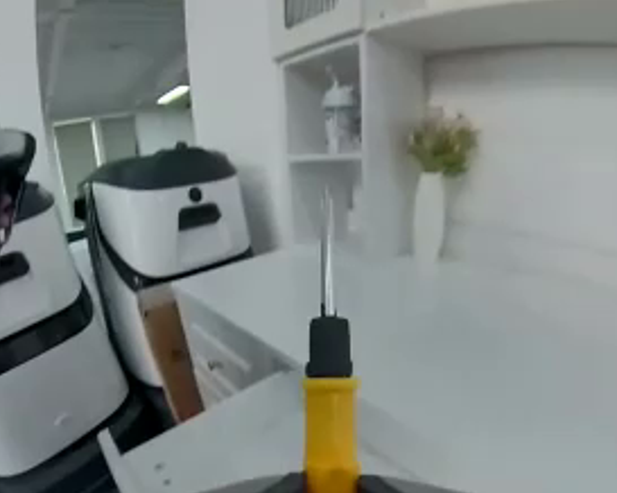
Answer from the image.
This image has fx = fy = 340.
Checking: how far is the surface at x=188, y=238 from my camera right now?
1185 millimeters
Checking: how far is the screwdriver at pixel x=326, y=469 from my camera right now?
97 millimeters
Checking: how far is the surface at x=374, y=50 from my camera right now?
680 millimeters
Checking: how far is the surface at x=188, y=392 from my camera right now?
968 millimeters
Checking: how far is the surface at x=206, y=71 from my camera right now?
1644 millimeters
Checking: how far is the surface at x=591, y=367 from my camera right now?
369 millimeters
